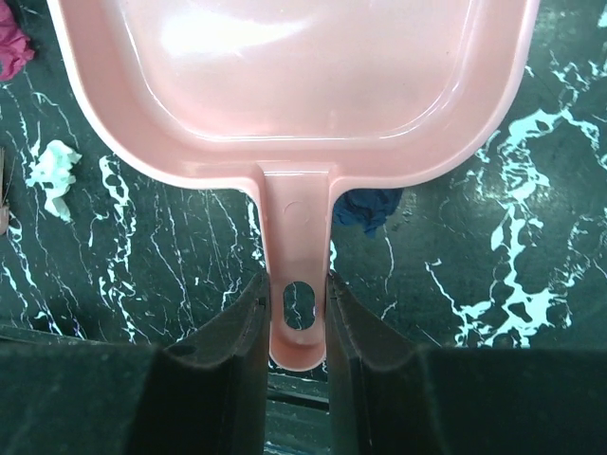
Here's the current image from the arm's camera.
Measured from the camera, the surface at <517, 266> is 9 inches away.
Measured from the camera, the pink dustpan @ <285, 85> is 5 inches away.
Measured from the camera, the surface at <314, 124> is 6 inches away.
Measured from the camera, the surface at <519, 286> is 9 inches away.
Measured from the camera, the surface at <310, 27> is 5 inches away.
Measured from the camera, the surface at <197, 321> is 14 inches away.
